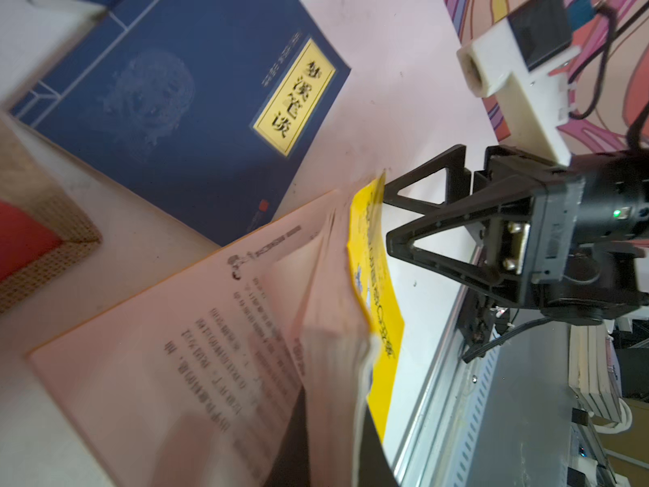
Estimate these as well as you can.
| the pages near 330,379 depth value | 0.079 metres. |
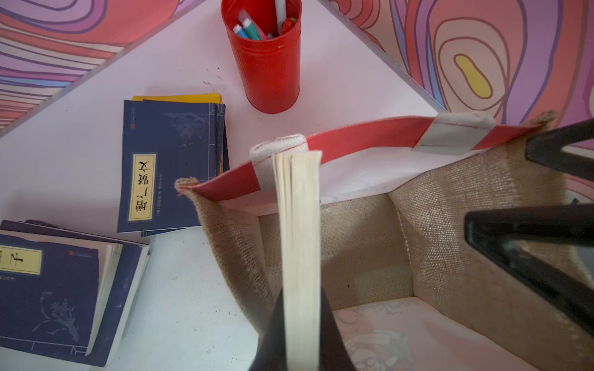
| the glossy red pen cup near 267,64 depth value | 0.290 metres. |
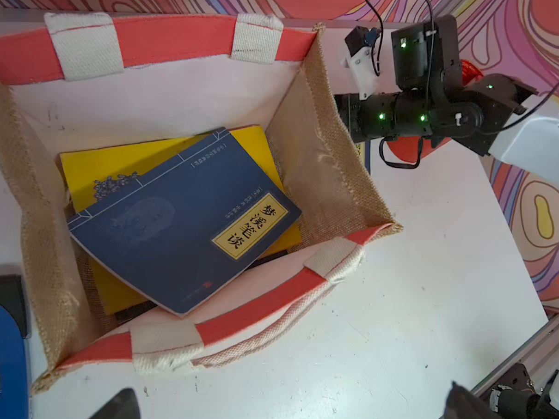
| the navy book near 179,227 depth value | 0.293 metres. |
